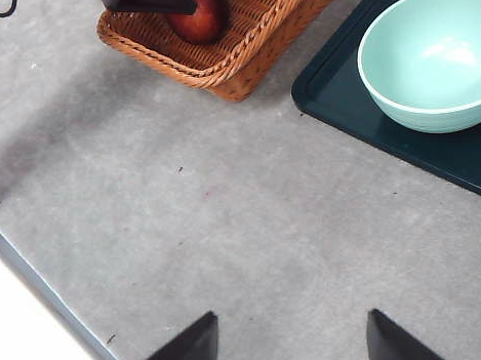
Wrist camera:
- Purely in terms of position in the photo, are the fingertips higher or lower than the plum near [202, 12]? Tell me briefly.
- In the photo, the fingertips appear lower than the plum near [202, 12].
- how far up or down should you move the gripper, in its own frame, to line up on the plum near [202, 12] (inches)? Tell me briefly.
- Looks like 3.6 inches up.
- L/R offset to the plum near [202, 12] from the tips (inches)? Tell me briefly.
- Probably 3.3 inches left.
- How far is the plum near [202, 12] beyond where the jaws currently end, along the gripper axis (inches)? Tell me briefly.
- The plum near [202, 12]: 15.0 inches.
